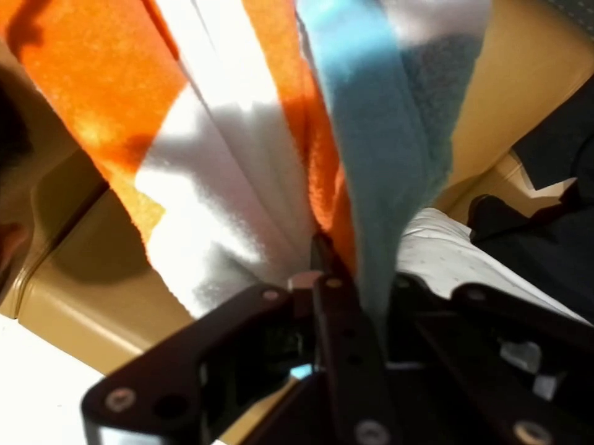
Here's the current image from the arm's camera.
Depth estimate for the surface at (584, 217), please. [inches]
approx. 28.4 inches
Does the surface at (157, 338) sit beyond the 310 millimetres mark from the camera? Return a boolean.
true
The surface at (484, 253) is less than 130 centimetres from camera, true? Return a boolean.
true
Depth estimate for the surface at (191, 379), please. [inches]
approx. 3.5 inches
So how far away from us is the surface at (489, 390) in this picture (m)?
approx. 0.081 metres
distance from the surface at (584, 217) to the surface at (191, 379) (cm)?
approx. 77.9 centimetres
